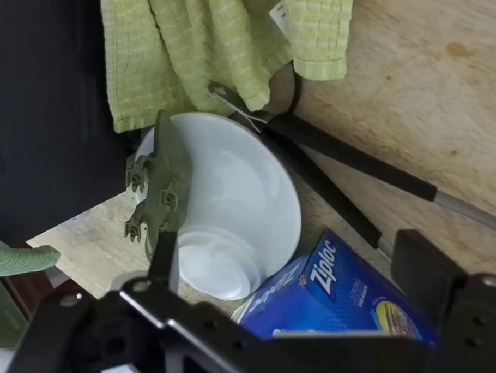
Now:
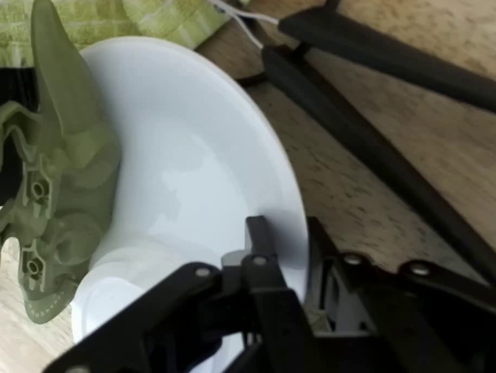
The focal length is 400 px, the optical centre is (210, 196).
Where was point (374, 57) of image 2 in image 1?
[307, 142]
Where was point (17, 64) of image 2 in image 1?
[132, 128]
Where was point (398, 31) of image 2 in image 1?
[324, 119]
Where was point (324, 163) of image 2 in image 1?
[294, 176]
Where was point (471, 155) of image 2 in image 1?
[359, 177]
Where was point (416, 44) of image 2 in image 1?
[333, 126]
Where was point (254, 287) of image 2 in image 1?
on the gripper
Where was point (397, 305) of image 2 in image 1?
on the gripper
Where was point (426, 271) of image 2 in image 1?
on the gripper
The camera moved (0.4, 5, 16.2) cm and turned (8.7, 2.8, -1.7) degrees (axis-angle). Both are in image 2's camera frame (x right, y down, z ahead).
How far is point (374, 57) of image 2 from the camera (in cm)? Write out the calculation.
Same point in image 1: (307, 142)
Lens distortion: small
With the camera's turn undone = (307, 142) rotated by (-8.7, -2.8, 1.7) degrees = (286, 206)
Shift in y = 206 - 57 = 149 px
Pixels from centre = 206 - 196 = 10 px
Depth = (focal length · move down - pixels from centre · move ahead) / shift = (400 · 5 - 10 · 16.2) / 149 = (2000 - 162) / 149 = 1838 / 149 = 12.3 cm
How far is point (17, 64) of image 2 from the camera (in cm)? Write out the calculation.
Same point in image 1: (132, 128)
Lens distortion: small
With the camera's turn undone = (132, 128) rotated by (-8.7, -2.8, 1.7) degrees = (114, 186)
Shift in y = 186 - 64 = 122 px
Pixels from centre = 186 - 196 = -10 px
Depth = (focal length · move down - pixels from centre · move ahead) / shift = (400 · 5 - (-10) · 16.2) / 122 = (2000 - (-162)) / 122 = 2162 / 122 = 17.7 cm
